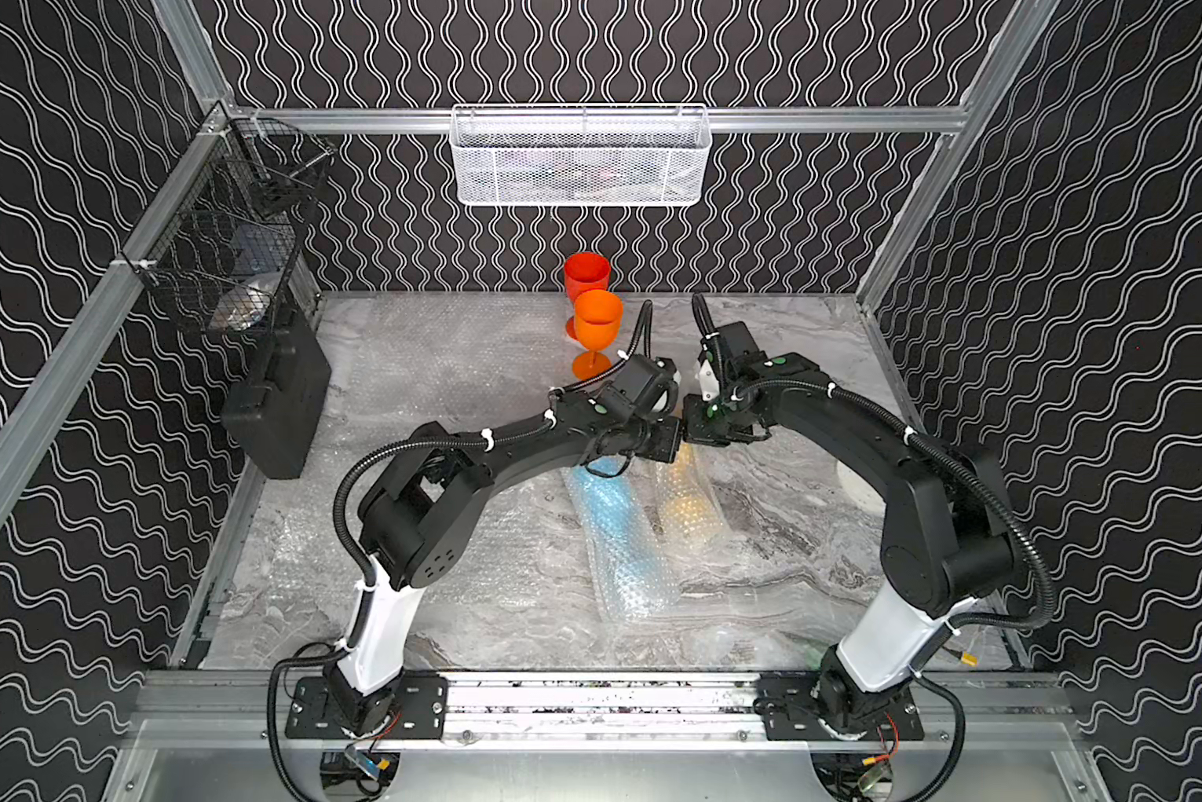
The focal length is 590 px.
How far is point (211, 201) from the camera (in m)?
0.939
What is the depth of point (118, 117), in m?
0.729
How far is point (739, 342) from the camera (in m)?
0.753
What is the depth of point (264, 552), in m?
0.888
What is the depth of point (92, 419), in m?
0.688
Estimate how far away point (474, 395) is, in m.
1.067
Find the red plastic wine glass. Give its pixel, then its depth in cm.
(585, 271), 107.4 cm
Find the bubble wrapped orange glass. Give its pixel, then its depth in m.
(530, 566), 0.878 m
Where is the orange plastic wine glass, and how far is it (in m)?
(598, 313), 1.027 m
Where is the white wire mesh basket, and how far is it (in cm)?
(532, 155), 61.0 cm
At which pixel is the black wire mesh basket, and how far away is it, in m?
(223, 254), 0.955 m
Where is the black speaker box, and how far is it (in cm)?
(274, 415), 83.0 cm
